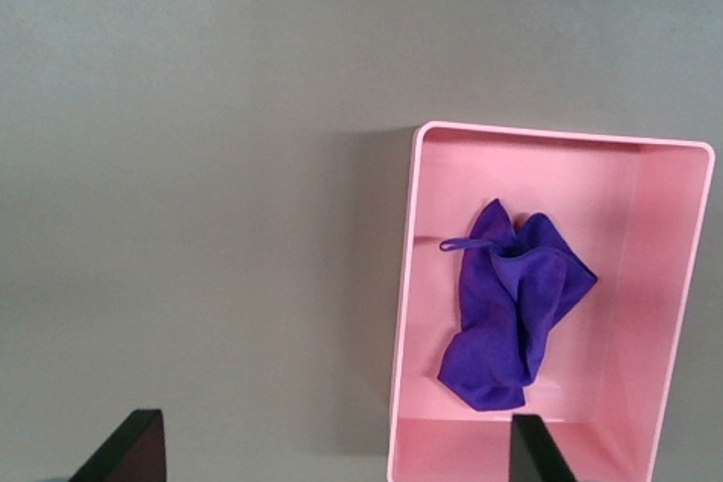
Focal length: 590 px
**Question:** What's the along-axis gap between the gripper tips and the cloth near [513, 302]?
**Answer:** 375 mm

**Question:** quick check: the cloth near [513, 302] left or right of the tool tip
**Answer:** Right

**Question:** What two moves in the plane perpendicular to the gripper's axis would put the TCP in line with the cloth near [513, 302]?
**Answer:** Right by 135 mm and down by 67 mm

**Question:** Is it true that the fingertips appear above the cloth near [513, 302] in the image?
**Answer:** No

